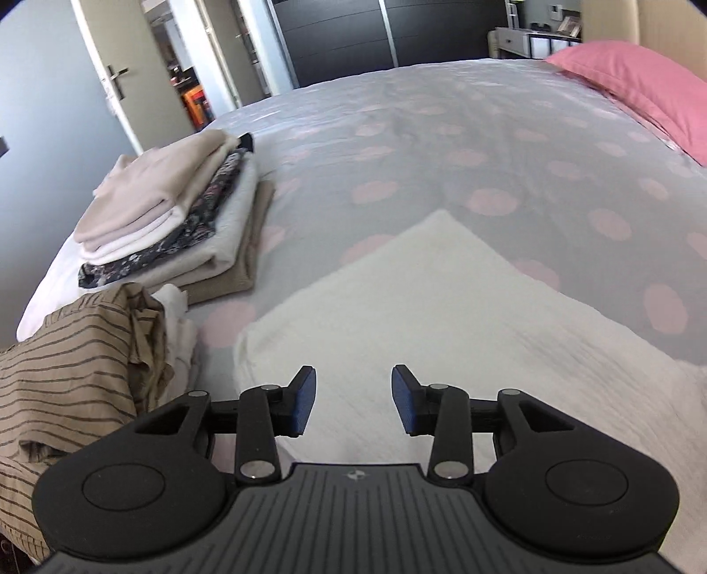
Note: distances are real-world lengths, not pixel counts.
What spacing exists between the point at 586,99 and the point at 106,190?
118.2 cm

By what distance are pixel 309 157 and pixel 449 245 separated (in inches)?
17.15

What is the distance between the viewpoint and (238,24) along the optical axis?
2969 mm

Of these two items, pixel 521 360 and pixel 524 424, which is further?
pixel 521 360

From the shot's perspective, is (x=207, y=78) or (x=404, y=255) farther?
(x=207, y=78)

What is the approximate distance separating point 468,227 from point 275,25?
2.33m

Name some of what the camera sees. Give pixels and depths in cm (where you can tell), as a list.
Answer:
- pink pillow (641, 89)
- door (140, 81): 146.8 cm
- white textured garment (424, 308): 27.0 cm
- crumpled tan striped garment (74, 353)
- dark wardrobe (389, 34): 175.2 cm

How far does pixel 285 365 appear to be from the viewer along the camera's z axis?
268 mm

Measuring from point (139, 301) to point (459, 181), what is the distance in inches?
17.39

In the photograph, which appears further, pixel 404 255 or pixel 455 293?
pixel 404 255

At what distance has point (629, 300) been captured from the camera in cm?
25.9

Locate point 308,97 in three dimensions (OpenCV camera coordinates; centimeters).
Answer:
(-17.9, -73.6, 106.9)

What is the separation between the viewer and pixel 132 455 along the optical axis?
54mm

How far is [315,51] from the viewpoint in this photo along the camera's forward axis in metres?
1.86

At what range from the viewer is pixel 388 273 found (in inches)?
12.14

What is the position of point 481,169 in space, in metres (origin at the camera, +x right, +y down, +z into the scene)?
(0.202, -0.198, 0.473)

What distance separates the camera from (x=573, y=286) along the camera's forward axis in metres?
0.29

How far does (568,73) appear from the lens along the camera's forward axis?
830 mm
